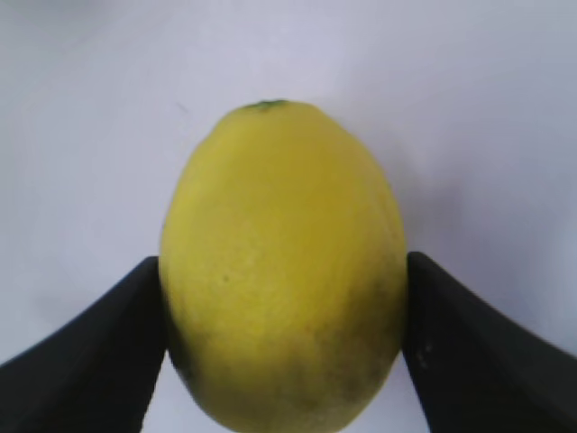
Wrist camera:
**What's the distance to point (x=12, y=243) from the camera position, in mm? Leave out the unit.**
181

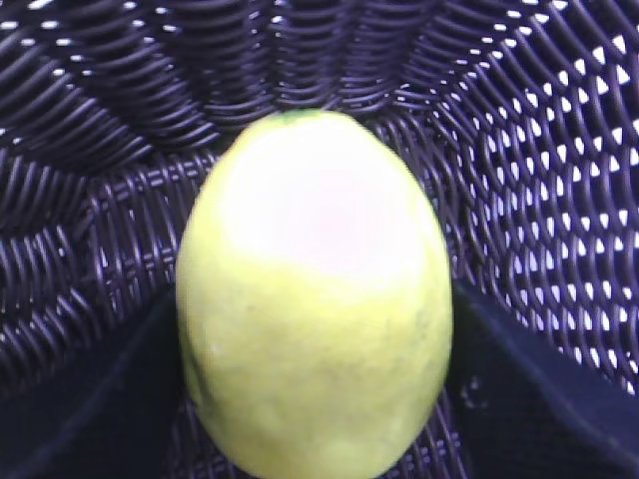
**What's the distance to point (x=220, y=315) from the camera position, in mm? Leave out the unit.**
90

